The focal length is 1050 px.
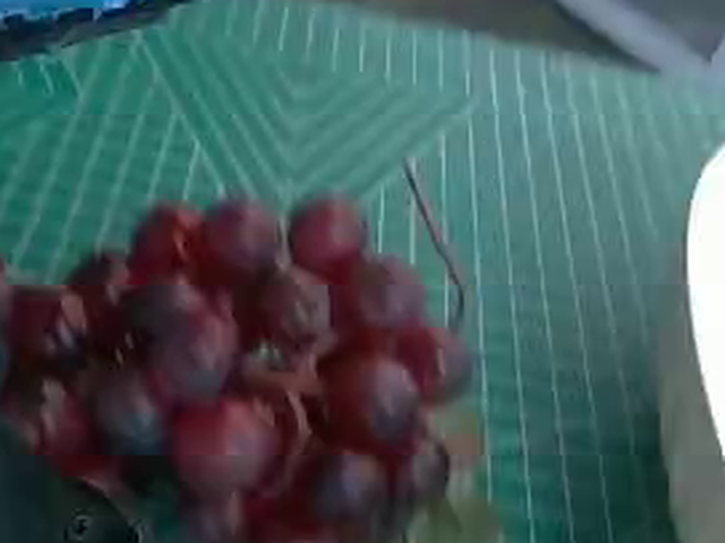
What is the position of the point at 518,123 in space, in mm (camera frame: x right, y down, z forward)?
(54, -52, 373)

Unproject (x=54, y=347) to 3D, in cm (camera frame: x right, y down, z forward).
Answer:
(-5.8, 1.5, 19.4)

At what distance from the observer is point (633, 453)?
27.6 centimetres

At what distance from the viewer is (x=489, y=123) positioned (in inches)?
14.52

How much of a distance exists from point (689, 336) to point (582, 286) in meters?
0.09

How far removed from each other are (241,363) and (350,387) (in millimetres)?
21

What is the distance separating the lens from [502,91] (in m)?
0.39

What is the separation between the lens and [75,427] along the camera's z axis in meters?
0.19

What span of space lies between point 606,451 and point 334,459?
0.325 ft

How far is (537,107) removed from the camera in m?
0.39

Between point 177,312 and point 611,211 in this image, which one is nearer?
point 177,312

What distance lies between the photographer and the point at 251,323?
0.678 feet

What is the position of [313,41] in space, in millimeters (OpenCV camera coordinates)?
(-18, -85, 380)

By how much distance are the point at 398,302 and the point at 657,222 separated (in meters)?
0.17

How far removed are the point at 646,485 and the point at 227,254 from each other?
126mm

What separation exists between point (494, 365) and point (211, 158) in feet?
0.34

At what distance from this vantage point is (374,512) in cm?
20.4

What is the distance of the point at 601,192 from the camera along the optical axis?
1.170 feet

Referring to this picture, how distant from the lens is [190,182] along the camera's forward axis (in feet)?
1.00
